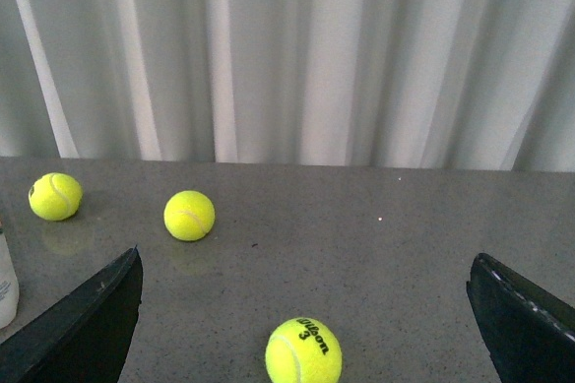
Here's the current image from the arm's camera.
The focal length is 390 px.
fingers-to-tennis ball at pixel (302, 355) vertical offset, gripper frame:
21.7 cm down
lateral correction for the tennis ball at pixel (302, 355):
right
forward reach from the fingertips to the tennis ball at pixel (302, 355):
12.5 cm
